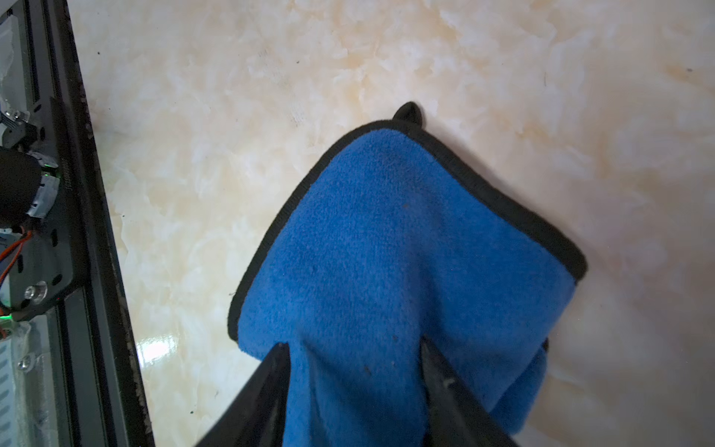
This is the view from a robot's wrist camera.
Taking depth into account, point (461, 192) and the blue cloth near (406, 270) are 5.0 cm apart.
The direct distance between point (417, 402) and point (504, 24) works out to 22.7 cm.
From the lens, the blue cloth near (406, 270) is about 9.8 cm away.
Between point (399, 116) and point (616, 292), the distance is 15.3 cm.
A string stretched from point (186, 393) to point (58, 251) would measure 16.5 cm.
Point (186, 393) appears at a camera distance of 16.6 cm.
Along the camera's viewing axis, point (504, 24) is 18.0 cm out.
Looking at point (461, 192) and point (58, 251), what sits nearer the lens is point (461, 192).
